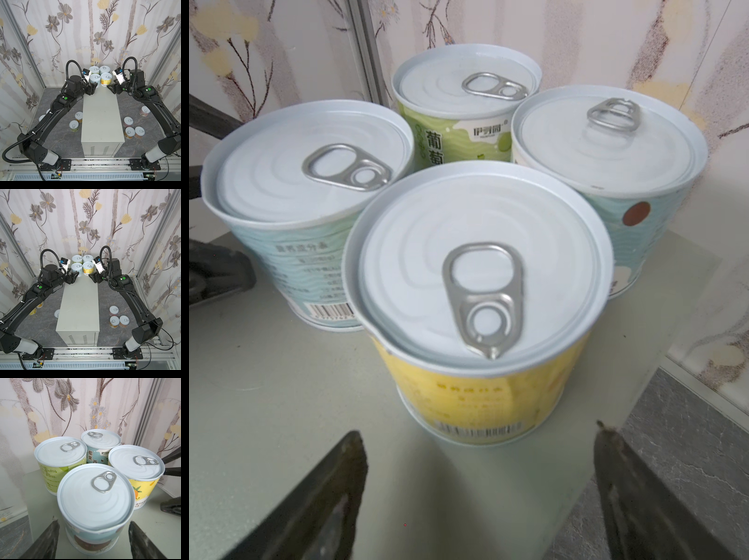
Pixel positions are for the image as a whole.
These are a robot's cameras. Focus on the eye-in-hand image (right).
To line the hand up with the yellow can seen at [480, 271], how far left or right, and how far up or down? -> right by 0.00 metres and up by 0.05 metres
How far ahead of your fingertips is the yellow can seen at [480, 271], counting only the way the gripper faces? -> roughly 0.02 metres
